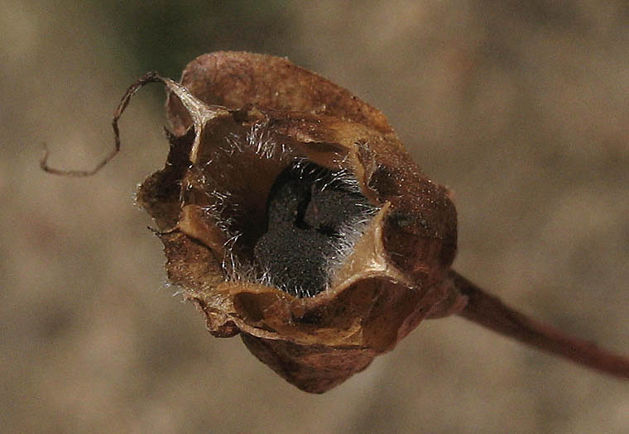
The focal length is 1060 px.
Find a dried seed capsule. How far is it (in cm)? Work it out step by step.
Location: (309, 226)
Edges: (127, 93), (628, 374)
Span in pixels = √((628 − 127)² + (374 − 93)²) = 574 px
True span ≈ 1.7 cm
Depth = focal length × true span ÷ span in pixels = 1060 × 1.7 ÷ 574 = 3.1 cm
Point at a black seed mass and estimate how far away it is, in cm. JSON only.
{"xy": [307, 226], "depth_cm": 3.2}
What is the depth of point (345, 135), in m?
0.031
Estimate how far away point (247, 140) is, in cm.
3.2
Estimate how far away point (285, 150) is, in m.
0.032
